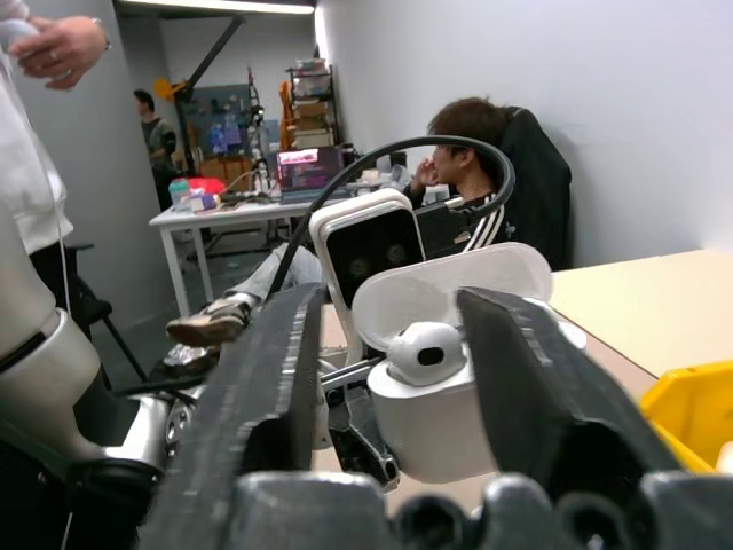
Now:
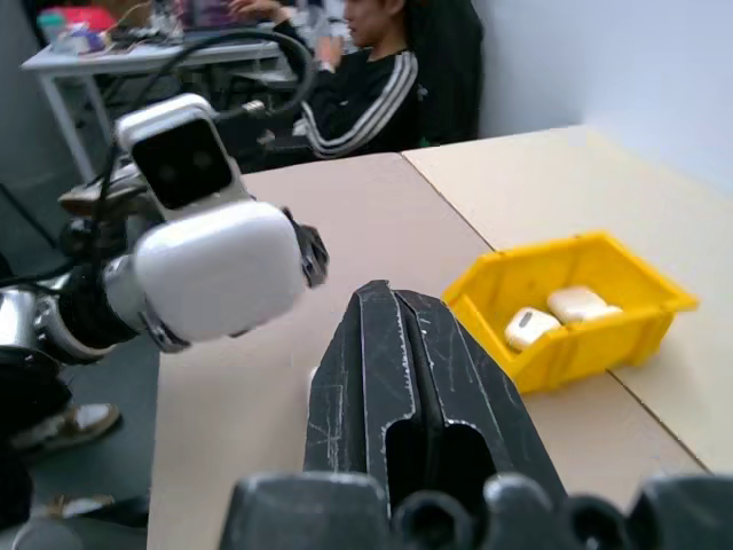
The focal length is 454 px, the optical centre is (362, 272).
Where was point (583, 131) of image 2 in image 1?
[705, 254]
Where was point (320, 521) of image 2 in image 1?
on the gripper
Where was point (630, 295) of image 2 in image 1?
out of view
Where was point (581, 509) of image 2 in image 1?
on the gripper
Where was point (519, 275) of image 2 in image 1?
[715, 398]
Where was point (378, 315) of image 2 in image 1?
on the gripper
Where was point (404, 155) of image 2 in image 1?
hidden
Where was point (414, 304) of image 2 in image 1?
on the gripper
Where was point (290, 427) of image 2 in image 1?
out of view
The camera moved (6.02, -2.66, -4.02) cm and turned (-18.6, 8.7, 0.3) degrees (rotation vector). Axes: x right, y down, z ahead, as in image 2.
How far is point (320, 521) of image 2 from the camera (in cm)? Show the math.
Same point in image 1: it moves with the camera, so can't triangulate
Depth: about 4.2 cm
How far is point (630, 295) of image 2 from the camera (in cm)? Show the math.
Same point in image 1: out of view, so can't triangulate
Depth: about 42.0 cm
